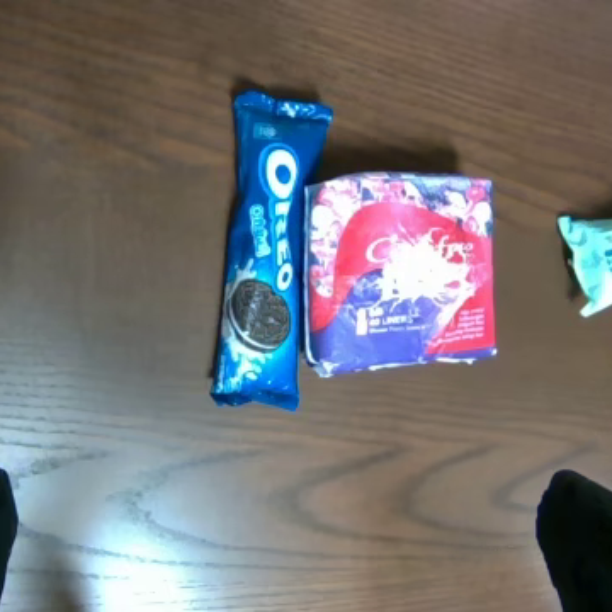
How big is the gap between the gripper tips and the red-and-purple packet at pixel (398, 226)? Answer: ~26.7 centimetres
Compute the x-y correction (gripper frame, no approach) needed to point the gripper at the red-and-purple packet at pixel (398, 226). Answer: 7.7 centimetres to the right / 3.2 centimetres down
